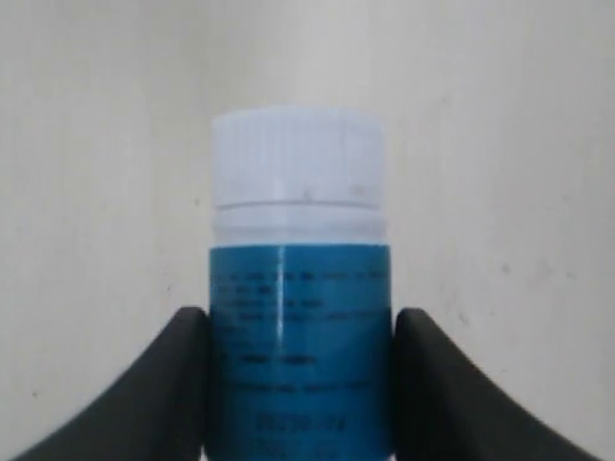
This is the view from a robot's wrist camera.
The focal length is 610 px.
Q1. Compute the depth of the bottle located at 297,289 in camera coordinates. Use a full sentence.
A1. In this image, the depth of the bottle located at 297,289 is roughly 10.1 cm.

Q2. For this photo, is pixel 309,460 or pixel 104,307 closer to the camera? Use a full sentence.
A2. In this photo, of pixel 309,460 and pixel 104,307, the one closer to the camera is pixel 309,460.

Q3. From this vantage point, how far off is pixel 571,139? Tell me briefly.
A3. Pixel 571,139 sits 25.7 cm from the camera.

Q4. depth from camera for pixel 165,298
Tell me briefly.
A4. Along the camera's viewing axis, pixel 165,298 is 16.4 cm out.

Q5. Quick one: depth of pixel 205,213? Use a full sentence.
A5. From the viewpoint of this photo, pixel 205,213 is 17.2 cm away.

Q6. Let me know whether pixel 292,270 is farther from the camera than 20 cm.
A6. No.

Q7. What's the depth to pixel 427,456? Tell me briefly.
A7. The z-distance from the camera to pixel 427,456 is 9.1 cm.

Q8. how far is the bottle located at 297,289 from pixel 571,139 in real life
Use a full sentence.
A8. The bottle located at 297,289 lies at a distance from pixel 571,139 of about 19.8 cm.

